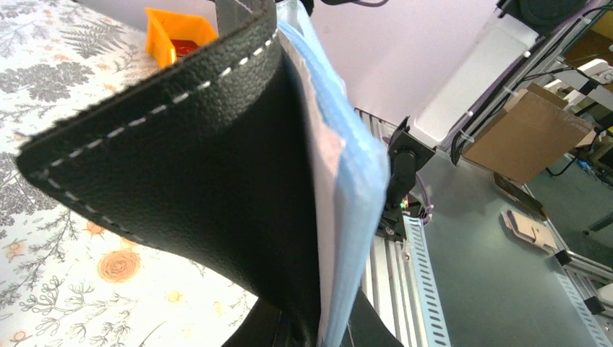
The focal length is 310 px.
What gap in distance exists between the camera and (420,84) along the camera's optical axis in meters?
0.78

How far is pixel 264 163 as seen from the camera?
62 mm

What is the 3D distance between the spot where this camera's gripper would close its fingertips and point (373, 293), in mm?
378

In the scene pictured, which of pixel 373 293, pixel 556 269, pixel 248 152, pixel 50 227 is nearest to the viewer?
pixel 248 152

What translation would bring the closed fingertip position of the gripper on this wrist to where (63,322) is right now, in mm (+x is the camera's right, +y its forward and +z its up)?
(-220, 181, -99)

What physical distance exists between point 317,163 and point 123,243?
0.36 metres

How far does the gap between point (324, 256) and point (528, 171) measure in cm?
104.9

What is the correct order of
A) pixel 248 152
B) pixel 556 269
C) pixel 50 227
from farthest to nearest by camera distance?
pixel 556 269
pixel 50 227
pixel 248 152

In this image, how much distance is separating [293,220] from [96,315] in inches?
12.56

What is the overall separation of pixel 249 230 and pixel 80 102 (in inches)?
20.73

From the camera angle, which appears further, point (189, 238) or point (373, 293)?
point (373, 293)

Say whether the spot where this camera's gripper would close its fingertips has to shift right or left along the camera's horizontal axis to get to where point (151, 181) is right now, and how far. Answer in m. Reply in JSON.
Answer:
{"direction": "left", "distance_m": 0.029}

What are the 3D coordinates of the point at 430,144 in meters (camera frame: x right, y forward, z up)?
(0.192, 0.488, 0.044)

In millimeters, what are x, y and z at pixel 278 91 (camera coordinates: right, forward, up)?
(-6, 61, 16)

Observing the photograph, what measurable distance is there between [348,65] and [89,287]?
672 millimetres

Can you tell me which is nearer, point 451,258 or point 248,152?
point 248,152

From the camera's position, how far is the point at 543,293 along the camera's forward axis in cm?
59.5

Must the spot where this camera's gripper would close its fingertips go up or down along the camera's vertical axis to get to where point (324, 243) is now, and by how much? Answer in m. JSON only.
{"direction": "up", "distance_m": 0.020}

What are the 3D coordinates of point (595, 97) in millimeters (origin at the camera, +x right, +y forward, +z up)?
(648, 698, 170)

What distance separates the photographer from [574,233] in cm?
277.8

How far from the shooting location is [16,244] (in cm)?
30.3

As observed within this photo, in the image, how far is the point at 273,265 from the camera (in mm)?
71

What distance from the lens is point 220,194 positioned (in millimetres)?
61

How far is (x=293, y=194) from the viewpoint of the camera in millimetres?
67

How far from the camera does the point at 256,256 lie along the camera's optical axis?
2.73 inches

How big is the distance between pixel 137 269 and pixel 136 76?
0.38 m

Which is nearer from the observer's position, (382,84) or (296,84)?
(296,84)
